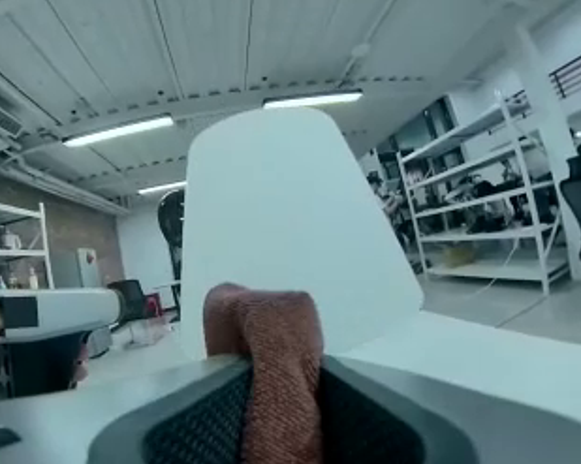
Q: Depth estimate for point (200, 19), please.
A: Approx. 190.4 centimetres.
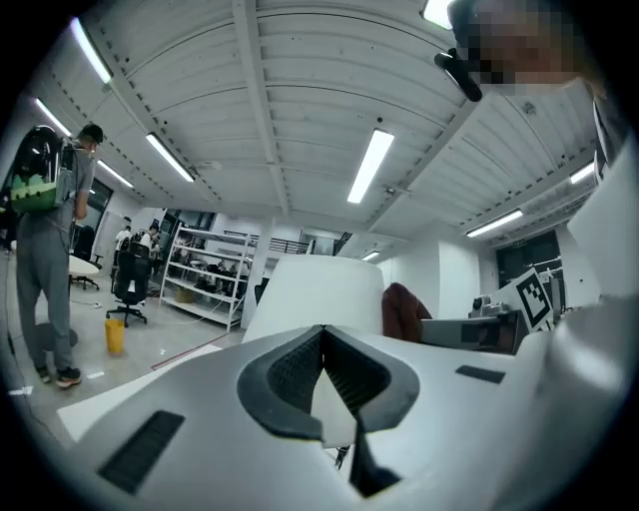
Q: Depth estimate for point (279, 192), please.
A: Approx. 265.0 centimetres.
